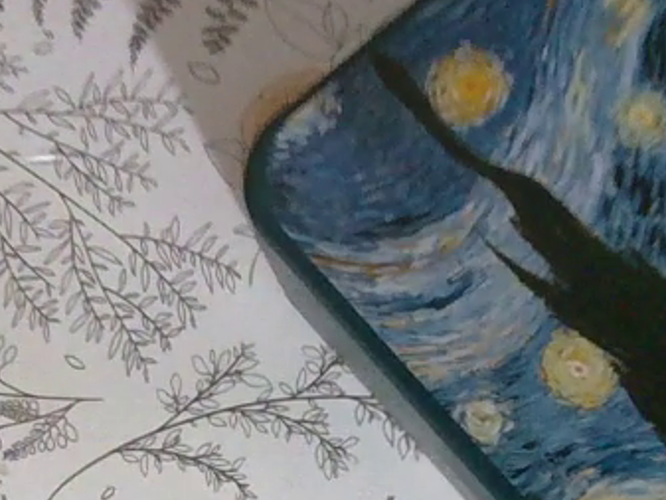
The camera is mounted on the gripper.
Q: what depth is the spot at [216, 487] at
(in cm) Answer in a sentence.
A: The camera's distance to the spot at [216, 487] comes out to 18.4cm.
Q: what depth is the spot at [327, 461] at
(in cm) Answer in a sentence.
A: The camera's distance to the spot at [327, 461] comes out to 18.6cm.
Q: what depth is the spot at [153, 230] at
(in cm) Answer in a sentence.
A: The camera's distance to the spot at [153, 230] comes out to 19.9cm.
